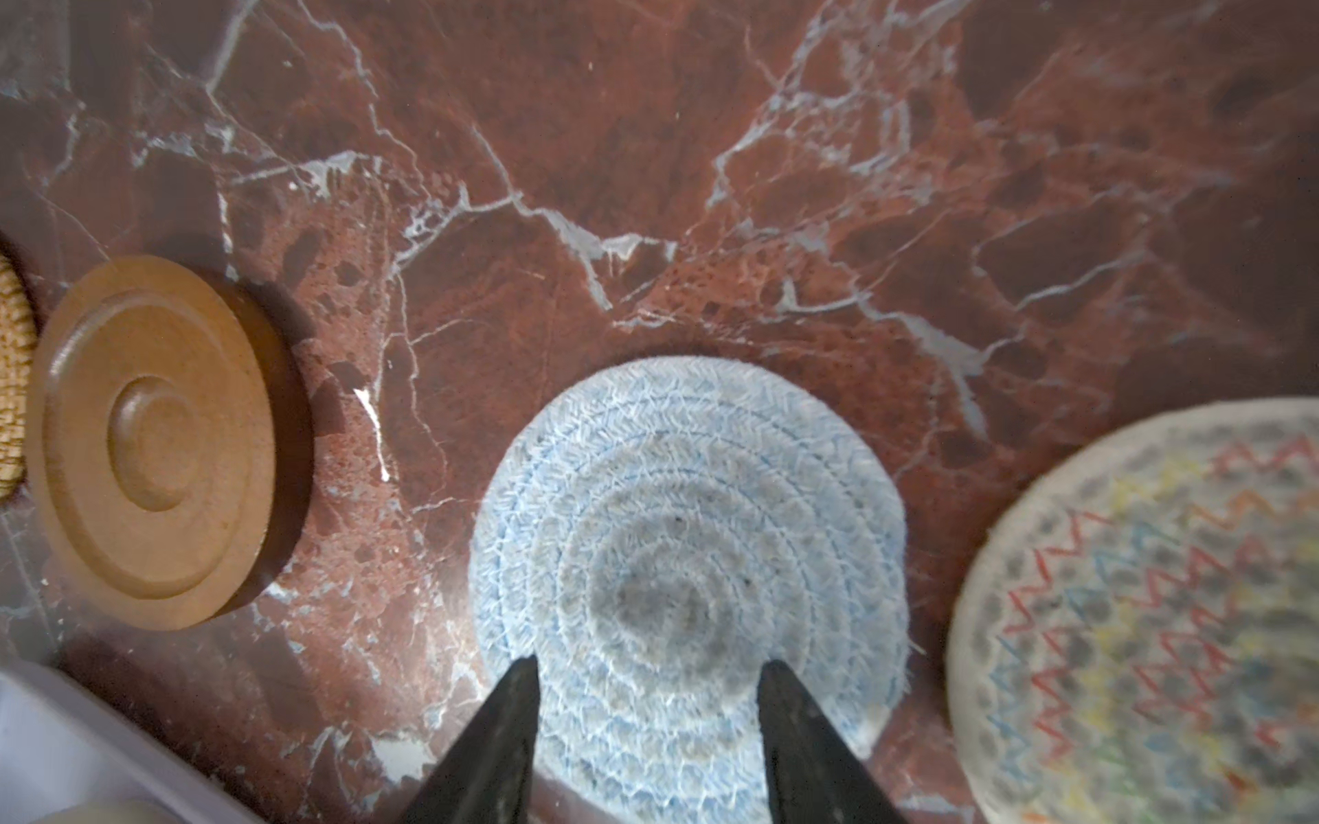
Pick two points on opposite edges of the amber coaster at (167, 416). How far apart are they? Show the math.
True size ≈ 10.5 cm
Opposite edges: (170, 262), (170, 628)
Size in pixels = 628 - 262 = 366 px
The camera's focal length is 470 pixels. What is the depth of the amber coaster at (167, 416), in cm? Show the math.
Depth = focal length * true size / size in pixels = 470 * 10.5 / 366 = 13.5 cm
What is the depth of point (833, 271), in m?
0.10
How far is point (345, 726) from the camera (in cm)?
14.3
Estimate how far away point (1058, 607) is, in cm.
9.1
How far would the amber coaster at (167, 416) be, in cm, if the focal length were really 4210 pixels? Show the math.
Depth = focal length * true size / size in pixels = 4210 * 10.5 / 366 = 120.8 cm
